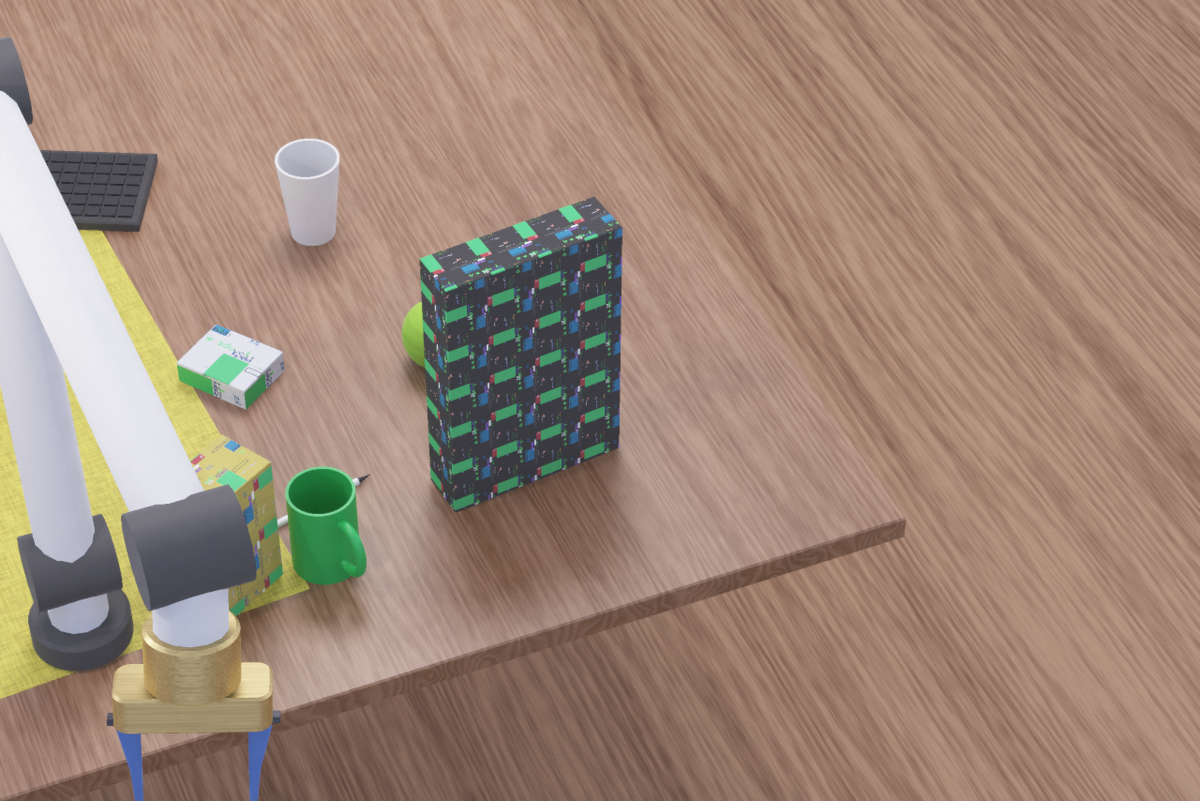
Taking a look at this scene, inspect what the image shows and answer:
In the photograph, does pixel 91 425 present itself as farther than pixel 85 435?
No

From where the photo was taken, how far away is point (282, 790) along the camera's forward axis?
3530mm

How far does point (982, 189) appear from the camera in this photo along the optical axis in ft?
14.508

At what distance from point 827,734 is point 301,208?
1.041 meters

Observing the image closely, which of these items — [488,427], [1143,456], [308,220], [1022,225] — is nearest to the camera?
[488,427]

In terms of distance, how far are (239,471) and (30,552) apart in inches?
8.31

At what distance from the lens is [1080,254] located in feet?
14.131

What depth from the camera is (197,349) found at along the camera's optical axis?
2969 millimetres

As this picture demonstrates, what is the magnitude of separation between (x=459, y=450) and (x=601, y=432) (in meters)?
0.173

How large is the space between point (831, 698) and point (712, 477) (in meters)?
0.857

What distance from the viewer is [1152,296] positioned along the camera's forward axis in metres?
4.236

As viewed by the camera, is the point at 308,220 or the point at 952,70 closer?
the point at 308,220

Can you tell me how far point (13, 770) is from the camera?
258.5cm

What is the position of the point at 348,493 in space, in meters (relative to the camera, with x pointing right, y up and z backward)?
(-0.251, -0.093, -2.745)

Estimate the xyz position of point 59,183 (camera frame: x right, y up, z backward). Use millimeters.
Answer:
(-627, 252, -3196)

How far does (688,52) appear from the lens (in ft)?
15.378

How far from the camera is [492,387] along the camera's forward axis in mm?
2742
